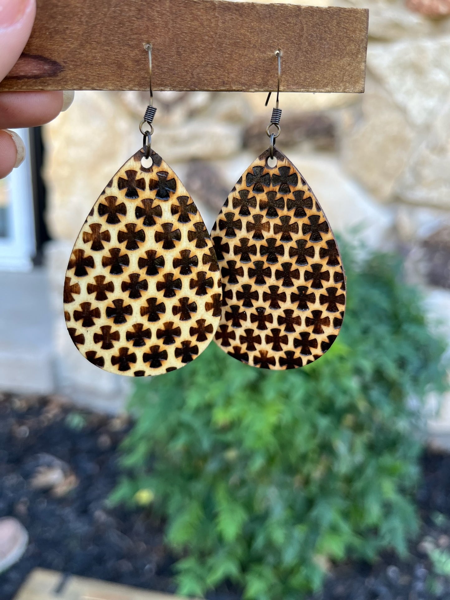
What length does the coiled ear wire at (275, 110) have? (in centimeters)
2.5 cm
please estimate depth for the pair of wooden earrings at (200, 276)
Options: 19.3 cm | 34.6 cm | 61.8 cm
19.3 cm
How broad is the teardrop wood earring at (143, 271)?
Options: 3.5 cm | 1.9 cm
3.5 cm
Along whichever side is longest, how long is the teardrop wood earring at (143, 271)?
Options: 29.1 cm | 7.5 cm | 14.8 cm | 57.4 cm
7.5 cm
